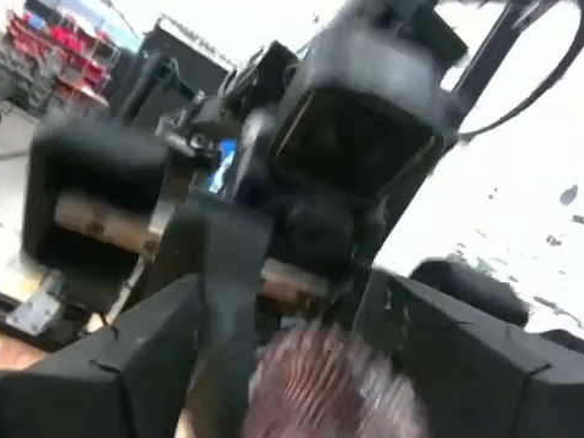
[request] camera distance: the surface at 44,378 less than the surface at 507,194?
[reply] Yes
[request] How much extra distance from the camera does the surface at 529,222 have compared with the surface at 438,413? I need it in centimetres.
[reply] The depth of the surface at 529,222 exceeds that of the surface at 438,413 by 357 cm.
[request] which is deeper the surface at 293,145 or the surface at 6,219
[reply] Comparing the surface at 6,219 and the surface at 293,145, the more distant object is the surface at 6,219.
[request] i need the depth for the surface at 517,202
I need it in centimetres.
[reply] The distance from the camera to the surface at 517,202 is 369 cm.
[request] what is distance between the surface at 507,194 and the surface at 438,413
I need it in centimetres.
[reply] The surface at 507,194 and the surface at 438,413 are 412 cm apart.
